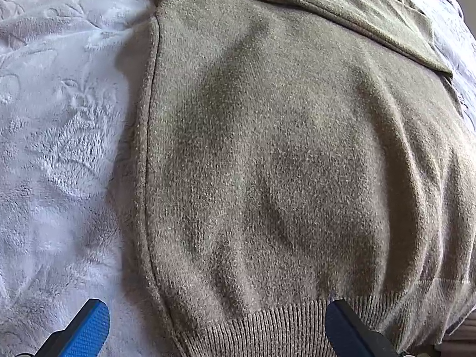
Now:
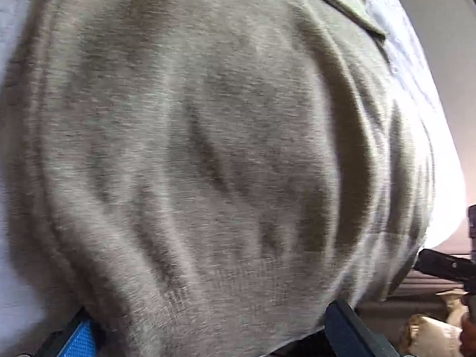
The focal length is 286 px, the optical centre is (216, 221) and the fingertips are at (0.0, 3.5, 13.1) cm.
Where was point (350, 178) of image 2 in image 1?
[397, 233]
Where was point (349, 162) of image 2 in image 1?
[398, 218]
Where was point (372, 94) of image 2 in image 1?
[427, 148]
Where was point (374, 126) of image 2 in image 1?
[426, 180]
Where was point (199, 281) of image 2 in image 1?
[261, 314]
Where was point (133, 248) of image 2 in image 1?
[207, 287]
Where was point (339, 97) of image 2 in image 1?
[392, 158]
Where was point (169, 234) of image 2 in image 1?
[238, 278]
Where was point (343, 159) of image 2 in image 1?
[392, 216]
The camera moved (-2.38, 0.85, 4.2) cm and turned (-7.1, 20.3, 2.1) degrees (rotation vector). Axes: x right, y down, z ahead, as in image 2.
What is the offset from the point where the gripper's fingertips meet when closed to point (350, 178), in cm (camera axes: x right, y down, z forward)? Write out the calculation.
Same point in image 1: (397, 233)
Lens distortion: too large to triangulate
Depth by eye: about 16.3 cm
Right of the camera: about 8.3 cm
Down from the camera: about -2.7 cm
Offset = (right, down, depth) - fingertips = (8.3, -2.7, 16.3) - (0.0, 3.5, 13.1) = (8.3, -6.2, 3.2) cm
Would closing now pinch that exact spot? no
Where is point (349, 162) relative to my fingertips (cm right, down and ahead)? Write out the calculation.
Same point in image 1: (398, 218)
Lens distortion: too large to triangulate
Depth by eye: about 16.3 cm
Right of the camera: about 8.4 cm
Down from the camera: about -3.7 cm
Offset = (right, down, depth) - fingertips = (8.4, -3.7, 16.3) - (0.0, 3.5, 13.1) = (8.4, -7.2, 3.2) cm
Would closing now pinch that exact spot? no
